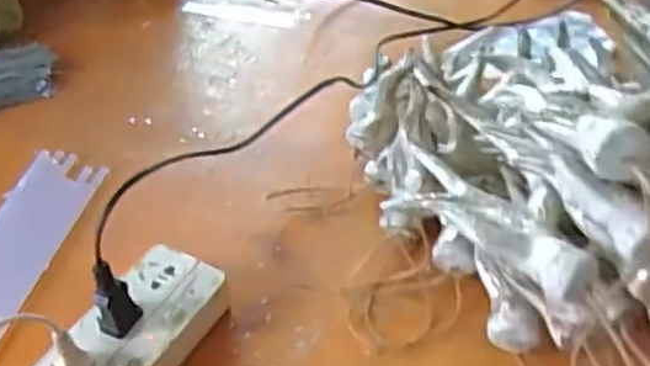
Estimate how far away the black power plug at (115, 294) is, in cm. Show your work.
Edges: (93, 267), (131, 330)
True span ≈ 4.7 cm
Span in the image = √((131 - 93)² + (330 - 267)²) = 74 px
Focal length ≈ 800 px
Distance from the camera = focal length × true span / span in the image = 800 × 4.7 / 74 = 50.8 cm
